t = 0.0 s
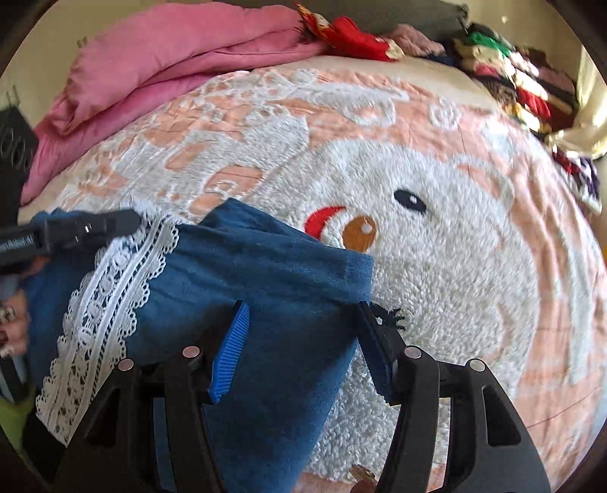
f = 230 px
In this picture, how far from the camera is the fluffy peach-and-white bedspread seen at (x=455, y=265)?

13.6 cm

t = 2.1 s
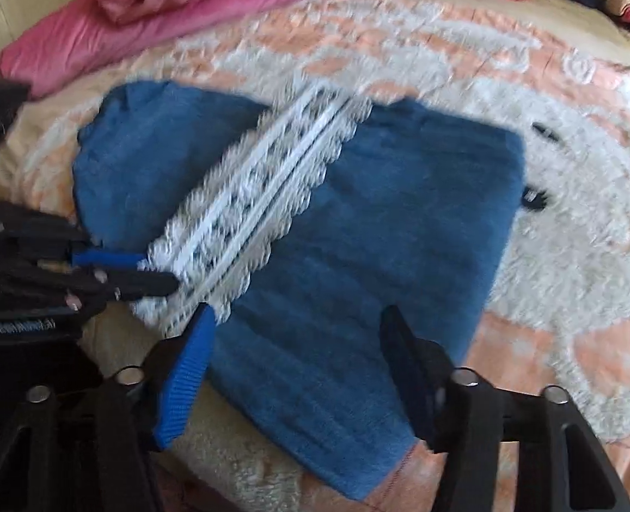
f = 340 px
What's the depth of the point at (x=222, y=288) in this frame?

17.3 cm

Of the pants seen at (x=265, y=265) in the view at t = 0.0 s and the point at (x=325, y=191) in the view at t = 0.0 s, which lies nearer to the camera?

the pants seen at (x=265, y=265) in the view at t = 0.0 s

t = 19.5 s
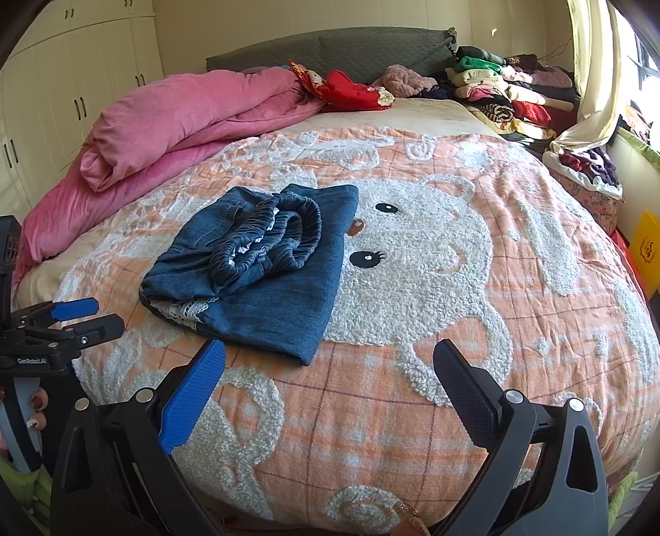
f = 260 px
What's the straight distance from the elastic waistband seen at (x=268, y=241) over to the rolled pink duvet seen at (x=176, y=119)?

53.5 cm

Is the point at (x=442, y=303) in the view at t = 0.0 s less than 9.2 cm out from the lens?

no

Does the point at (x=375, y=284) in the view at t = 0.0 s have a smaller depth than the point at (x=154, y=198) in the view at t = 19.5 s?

yes

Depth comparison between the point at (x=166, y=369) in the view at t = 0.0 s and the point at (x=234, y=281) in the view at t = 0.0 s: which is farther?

the point at (x=234, y=281) in the view at t = 0.0 s

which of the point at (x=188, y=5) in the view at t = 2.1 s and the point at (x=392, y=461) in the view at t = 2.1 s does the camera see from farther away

the point at (x=188, y=5) in the view at t = 2.1 s

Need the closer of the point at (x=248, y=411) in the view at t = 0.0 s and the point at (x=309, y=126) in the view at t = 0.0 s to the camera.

the point at (x=248, y=411) in the view at t = 0.0 s

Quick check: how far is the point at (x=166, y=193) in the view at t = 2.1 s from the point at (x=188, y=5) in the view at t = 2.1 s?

52.8 cm

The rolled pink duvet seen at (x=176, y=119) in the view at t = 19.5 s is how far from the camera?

47.6 cm

